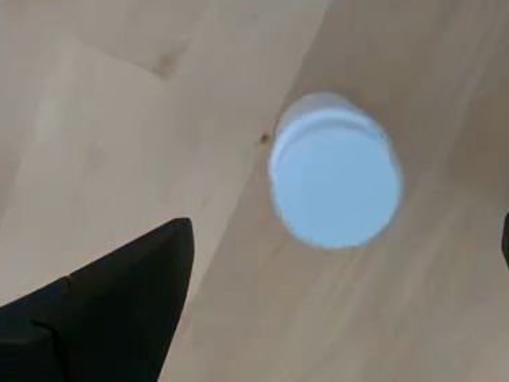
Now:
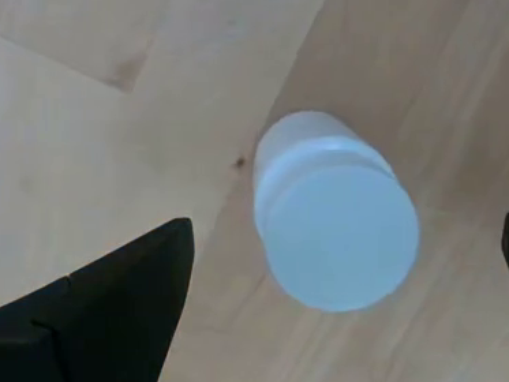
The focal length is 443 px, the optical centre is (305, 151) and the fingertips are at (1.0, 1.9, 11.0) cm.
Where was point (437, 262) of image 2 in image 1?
[441, 232]
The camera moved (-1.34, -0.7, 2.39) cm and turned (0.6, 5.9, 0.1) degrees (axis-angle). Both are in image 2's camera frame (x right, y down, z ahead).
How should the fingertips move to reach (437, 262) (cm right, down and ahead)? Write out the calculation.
In image 1: (441, 232)
Lens distortion: small
Without the rotation = (441, 232) rotated by (-0.6, -5.9, -0.1) degrees = (393, 234)
Shift in x = 393 - 437 = -44 px
Pixels from centre = 393 - 305 = 88 px
Depth = (focal length × move right - pixels from centre × move ahead) / shift = (443 × (-1.34) - 88 × 2.39) / (-44) = (-593.62 - 210.32) / (-44) = -803.94 / (-44) = 18.3 cm
Right of the camera = (x - centre x) × depth / focal length = (437 - 305) × 18.3 / 443 = 5.5 cm
Down from the camera = (y - centre y) × depth / focal length = (262 - 151) × 18.3 / 443 = 4.6 cm
Offset = (right, down, depth) - fingertips = (5.5, 4.6, 18.3) - (1.0, 1.9, 11.0) = (4.5, 2.7, 7.3) cm
Would closing now pinch that exact spot? no
